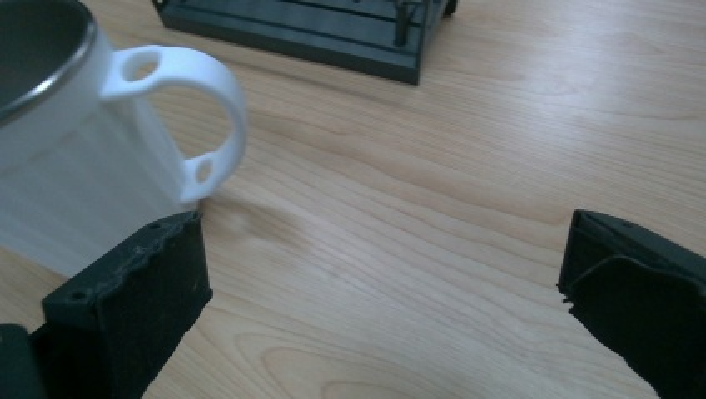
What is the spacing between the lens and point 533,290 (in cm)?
16.3

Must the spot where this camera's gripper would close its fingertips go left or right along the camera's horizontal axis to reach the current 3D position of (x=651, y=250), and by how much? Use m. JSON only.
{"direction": "right", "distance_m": 0.046}

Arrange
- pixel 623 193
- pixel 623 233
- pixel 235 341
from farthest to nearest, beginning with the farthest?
pixel 623 193
pixel 235 341
pixel 623 233

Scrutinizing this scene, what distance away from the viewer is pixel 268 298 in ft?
0.559

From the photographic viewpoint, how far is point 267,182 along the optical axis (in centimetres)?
20.9

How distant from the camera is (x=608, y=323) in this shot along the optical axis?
7.4 centimetres

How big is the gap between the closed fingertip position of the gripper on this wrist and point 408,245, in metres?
0.072

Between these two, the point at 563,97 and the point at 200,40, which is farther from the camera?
the point at 200,40

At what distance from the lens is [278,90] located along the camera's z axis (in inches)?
9.90

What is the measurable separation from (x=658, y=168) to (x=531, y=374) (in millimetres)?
138

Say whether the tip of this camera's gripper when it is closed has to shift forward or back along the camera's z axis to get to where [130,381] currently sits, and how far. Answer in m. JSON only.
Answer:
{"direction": "back", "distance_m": 0.050}

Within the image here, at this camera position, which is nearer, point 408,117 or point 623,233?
point 623,233

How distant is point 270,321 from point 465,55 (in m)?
0.220

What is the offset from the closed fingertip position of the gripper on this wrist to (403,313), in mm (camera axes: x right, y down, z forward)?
(14, 45, 49)

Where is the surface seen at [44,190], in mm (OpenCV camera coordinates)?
(-103, -3, 120)

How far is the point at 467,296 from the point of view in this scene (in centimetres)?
16.4

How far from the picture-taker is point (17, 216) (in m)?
0.121

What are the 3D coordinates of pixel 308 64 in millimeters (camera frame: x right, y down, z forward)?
(-32, -99, 266)

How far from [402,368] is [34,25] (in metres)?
0.200

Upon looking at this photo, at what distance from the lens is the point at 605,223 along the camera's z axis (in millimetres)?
75

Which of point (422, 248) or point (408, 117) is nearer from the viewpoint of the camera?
point (422, 248)

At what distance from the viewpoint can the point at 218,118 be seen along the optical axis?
241 mm

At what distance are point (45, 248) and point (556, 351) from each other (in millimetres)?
207

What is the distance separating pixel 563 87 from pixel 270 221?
0.205 metres

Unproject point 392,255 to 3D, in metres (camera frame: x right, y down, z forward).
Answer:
(0.019, 0.028, 0.178)

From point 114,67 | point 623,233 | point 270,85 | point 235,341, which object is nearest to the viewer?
point 623,233

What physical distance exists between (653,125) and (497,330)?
162 millimetres
